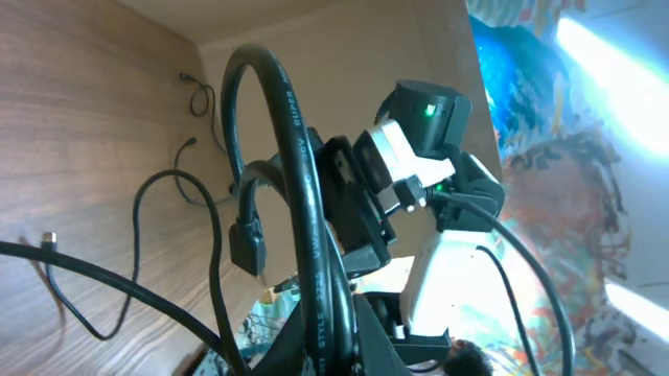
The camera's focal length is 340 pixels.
[request] I'd like the distance from the camera to point (145, 90). Answer in feet. Use a full sentence.
[reply] From the viewpoint of this photo, point (145, 90) is 2.3 feet away.
[request] Taking 0.4 feet as the threshold, is point (321, 244) beyond it from the camera? (Y/N)
[reply] N
[request] For this image, determine the depth of point (642, 251). Answer in feet. Use a full sentence.
[reply] Point (642, 251) has a depth from the camera of 7.7 feet.
